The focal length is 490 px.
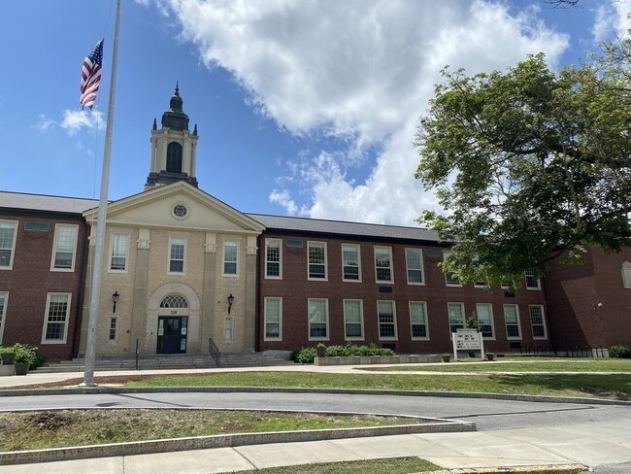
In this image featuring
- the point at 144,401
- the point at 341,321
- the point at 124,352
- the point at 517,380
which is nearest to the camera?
the point at 144,401

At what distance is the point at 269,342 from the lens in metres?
31.3

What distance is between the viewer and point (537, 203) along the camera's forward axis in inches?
818

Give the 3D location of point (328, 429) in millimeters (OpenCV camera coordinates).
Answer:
(229, 3374, 8516)

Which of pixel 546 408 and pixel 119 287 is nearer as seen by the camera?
pixel 546 408

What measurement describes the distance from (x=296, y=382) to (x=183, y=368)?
37.4ft

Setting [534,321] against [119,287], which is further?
[534,321]

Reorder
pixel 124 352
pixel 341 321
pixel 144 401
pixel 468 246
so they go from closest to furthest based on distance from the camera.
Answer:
pixel 144 401, pixel 468 246, pixel 124 352, pixel 341 321

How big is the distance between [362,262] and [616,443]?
86.7 ft

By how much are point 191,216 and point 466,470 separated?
27.1m

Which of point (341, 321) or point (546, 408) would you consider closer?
point (546, 408)

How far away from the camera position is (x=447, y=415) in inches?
438

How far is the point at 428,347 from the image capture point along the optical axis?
115 feet

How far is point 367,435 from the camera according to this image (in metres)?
8.66

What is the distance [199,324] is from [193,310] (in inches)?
37.9

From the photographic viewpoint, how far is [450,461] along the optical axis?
6953mm

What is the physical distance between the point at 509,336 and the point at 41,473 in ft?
120

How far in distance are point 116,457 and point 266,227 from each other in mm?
25927

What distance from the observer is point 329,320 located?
33.1 meters

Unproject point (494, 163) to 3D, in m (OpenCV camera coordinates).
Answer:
(7.57, -3.10, 20.56)

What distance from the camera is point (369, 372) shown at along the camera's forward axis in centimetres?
2041

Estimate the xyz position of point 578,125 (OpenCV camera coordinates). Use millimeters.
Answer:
(10249, -4338, 18984)

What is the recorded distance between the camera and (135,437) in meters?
7.89
